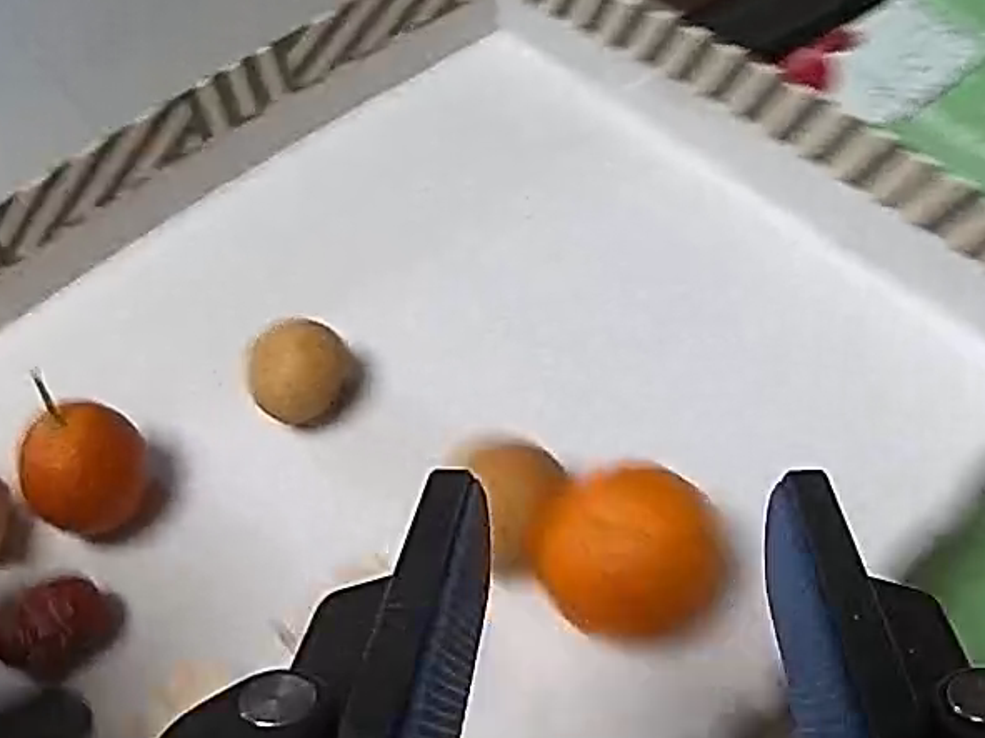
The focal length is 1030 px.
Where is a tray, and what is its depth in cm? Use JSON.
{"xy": [569, 222], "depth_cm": 27.6}
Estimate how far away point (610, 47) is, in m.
0.299
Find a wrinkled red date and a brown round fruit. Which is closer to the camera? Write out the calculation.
Wrinkled red date: pixel (50, 628), depth ≈ 18.4 cm
Brown round fruit: pixel (300, 365), depth ≈ 22.3 cm
Depths: 18.4 < 22.3
Answer: wrinkled red date
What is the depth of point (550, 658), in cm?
18.9
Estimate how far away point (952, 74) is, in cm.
32.7
